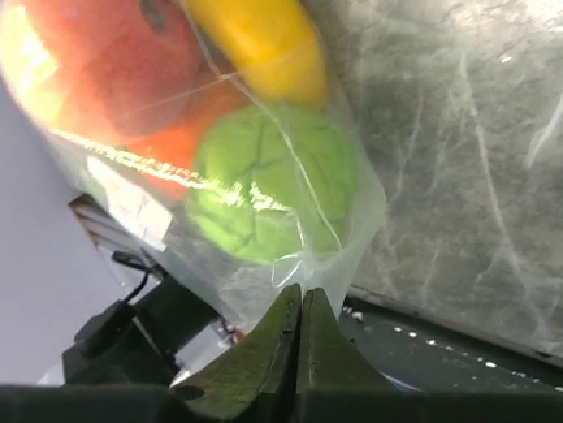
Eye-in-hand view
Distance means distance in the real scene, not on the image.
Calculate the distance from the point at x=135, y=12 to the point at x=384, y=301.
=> 21.0 centimeters
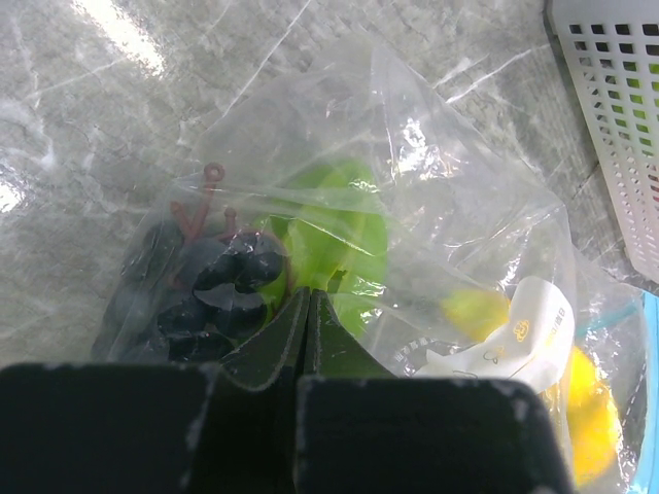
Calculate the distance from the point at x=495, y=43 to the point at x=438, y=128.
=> 5.7 centimeters
